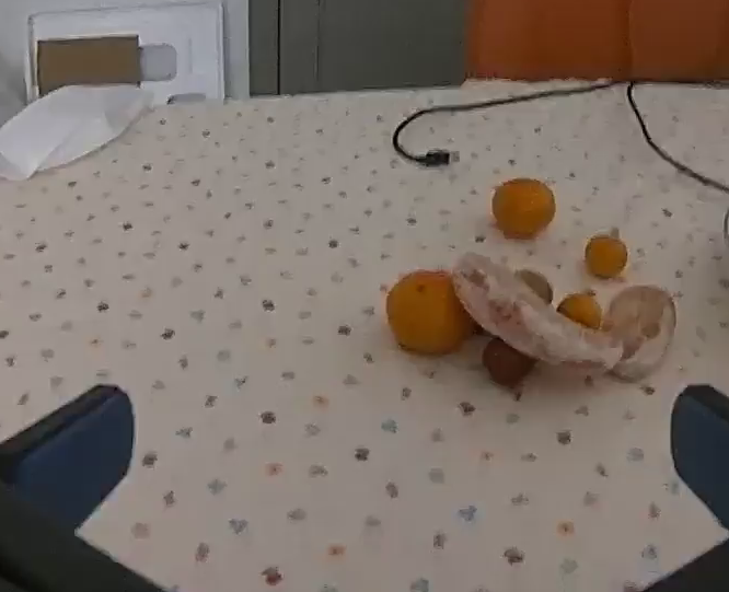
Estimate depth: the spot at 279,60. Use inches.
Depth: 73.6 in.
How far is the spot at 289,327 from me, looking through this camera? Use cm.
41.2 cm, roughly.
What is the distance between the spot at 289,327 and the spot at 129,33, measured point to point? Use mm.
Approximately 1521 mm.
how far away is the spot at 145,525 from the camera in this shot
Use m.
Maybe 0.301 m.
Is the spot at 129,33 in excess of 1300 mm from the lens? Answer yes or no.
Yes
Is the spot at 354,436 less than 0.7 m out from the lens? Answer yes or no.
Yes
